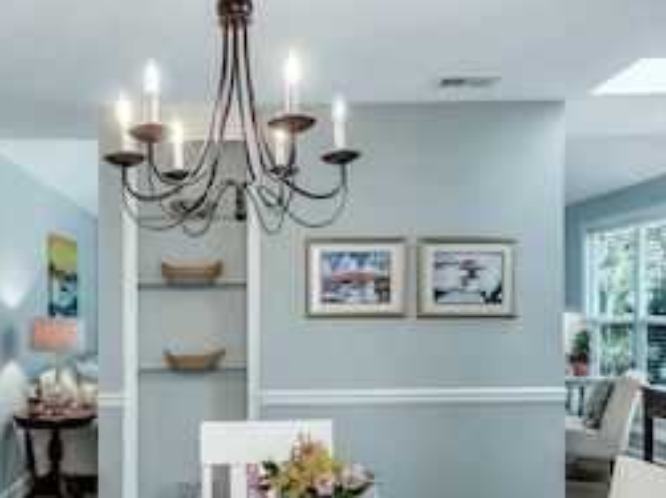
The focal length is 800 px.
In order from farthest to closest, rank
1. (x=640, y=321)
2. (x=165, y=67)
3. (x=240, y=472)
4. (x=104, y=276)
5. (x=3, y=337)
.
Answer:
1. (x=640, y=321)
2. (x=3, y=337)
3. (x=104, y=276)
4. (x=165, y=67)
5. (x=240, y=472)

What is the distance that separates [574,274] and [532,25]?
5.91 meters

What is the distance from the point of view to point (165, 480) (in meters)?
4.13

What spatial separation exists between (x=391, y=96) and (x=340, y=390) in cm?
149

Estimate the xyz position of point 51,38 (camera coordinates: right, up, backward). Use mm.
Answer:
(-1075, 793, -3013)

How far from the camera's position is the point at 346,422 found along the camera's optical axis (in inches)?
160

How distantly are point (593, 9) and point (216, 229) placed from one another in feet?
7.01

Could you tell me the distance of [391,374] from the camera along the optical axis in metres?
4.11

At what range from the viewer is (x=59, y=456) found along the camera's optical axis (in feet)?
17.3

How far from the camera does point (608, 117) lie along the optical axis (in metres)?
4.90

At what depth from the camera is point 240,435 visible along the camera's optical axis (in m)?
2.40

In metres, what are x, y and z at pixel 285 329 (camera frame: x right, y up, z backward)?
(-0.26, -0.42, -4.09)

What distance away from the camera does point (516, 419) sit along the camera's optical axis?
4.15 meters

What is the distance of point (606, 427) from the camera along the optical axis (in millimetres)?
6028

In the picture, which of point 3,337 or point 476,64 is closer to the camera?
point 476,64

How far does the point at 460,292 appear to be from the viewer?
417cm

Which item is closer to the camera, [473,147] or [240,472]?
[240,472]

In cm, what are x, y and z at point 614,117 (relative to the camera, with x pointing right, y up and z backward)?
(159, 74, -490)

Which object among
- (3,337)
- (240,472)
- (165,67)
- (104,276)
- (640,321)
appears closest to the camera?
(240,472)

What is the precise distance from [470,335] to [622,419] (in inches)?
92.2

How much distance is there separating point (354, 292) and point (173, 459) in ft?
4.28

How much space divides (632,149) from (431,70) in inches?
115

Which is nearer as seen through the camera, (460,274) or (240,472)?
(240,472)
